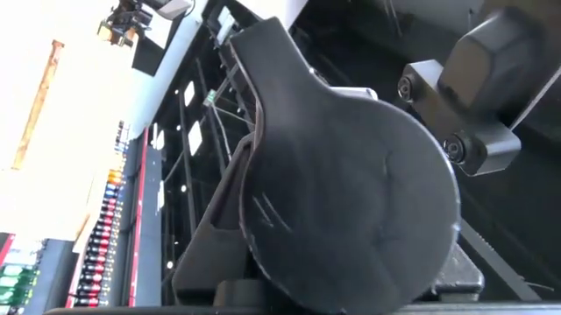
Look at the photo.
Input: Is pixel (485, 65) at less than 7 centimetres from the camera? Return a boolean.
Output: False
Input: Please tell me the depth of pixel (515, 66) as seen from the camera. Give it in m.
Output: 0.153 metres
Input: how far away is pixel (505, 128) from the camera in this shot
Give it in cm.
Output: 16.5 centimetres
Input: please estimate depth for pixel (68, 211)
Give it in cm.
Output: 76.4 centimetres
